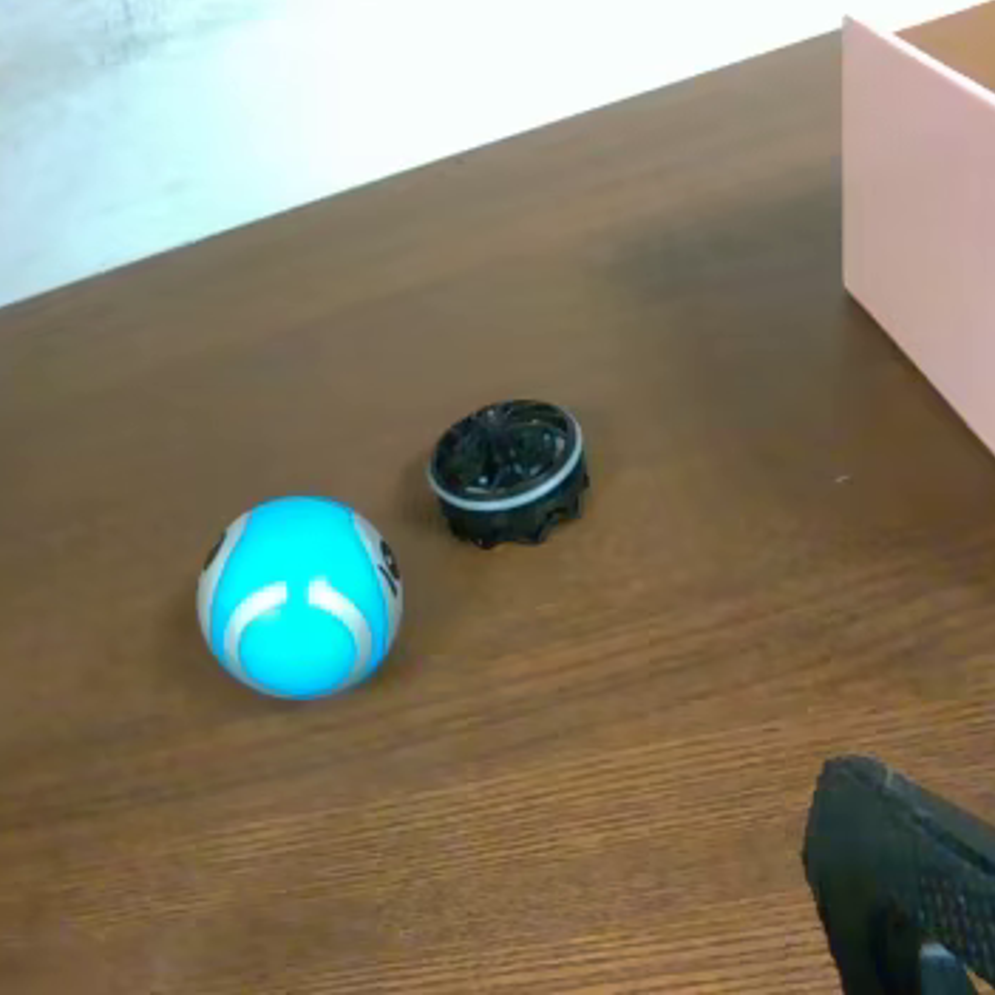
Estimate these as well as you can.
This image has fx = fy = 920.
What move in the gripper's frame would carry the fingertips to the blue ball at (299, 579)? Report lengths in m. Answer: 0.021 metres left; 0.061 metres down; 0.143 metres forward
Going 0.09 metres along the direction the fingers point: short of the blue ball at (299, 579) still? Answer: Yes
